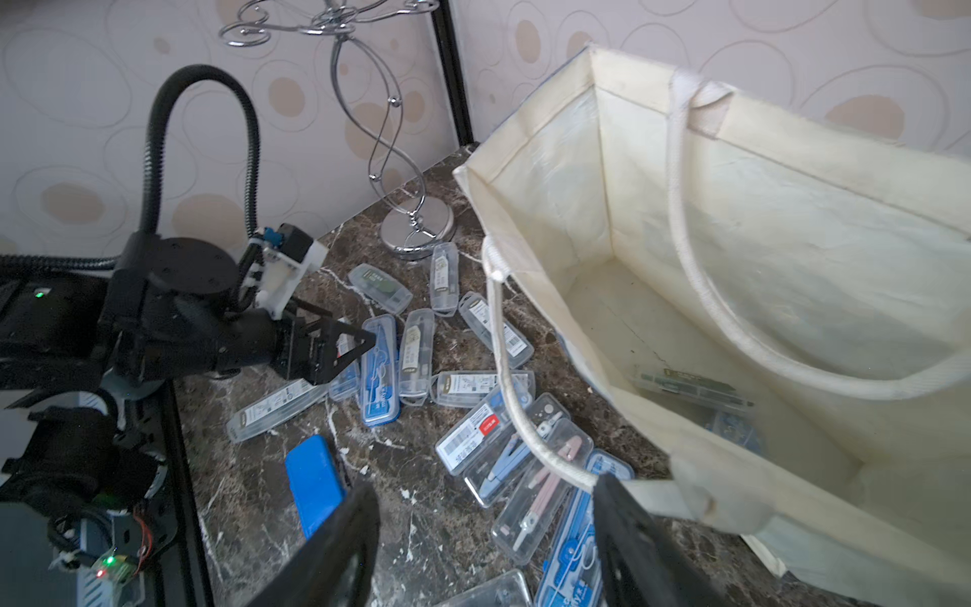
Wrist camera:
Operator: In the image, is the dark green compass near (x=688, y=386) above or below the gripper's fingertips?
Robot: Above.
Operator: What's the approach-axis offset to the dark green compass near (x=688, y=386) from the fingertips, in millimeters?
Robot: 244 millimeters.
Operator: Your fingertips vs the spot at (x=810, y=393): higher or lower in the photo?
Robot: Lower.
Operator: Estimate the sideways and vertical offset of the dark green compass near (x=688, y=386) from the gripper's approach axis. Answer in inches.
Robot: 9.0 inches right; 6.5 inches down.
